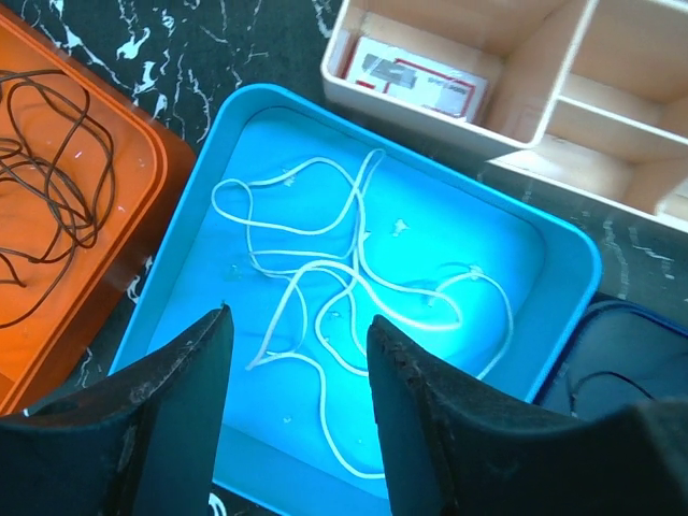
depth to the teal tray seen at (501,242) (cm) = 26.5
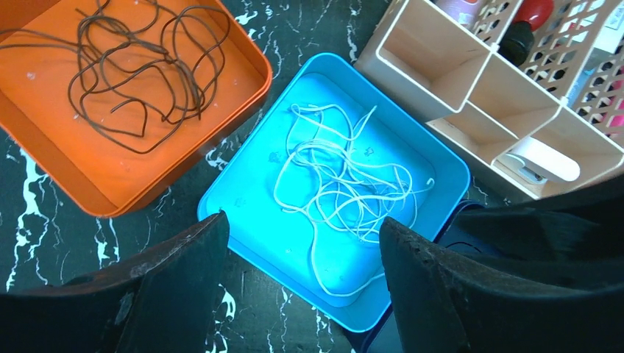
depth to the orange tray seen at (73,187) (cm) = 24.5
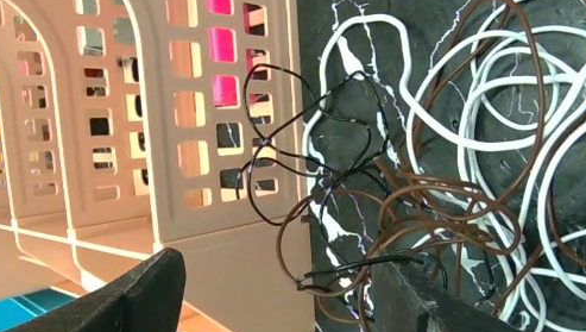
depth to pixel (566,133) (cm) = 18.1
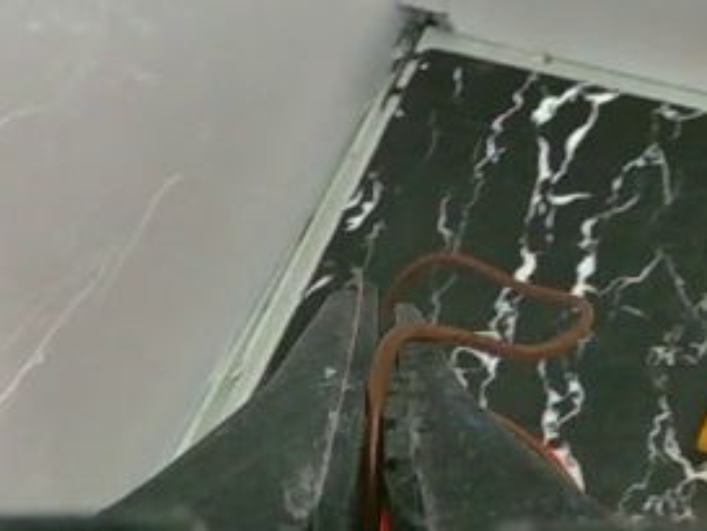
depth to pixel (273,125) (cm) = 65.4
